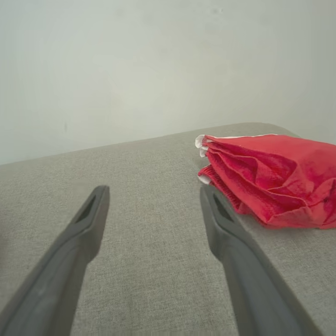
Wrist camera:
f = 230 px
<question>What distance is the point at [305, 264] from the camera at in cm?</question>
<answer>18.7 cm</answer>
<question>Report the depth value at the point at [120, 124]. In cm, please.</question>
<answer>54.3 cm</answer>
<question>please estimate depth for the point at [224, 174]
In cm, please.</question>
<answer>23.9 cm</answer>
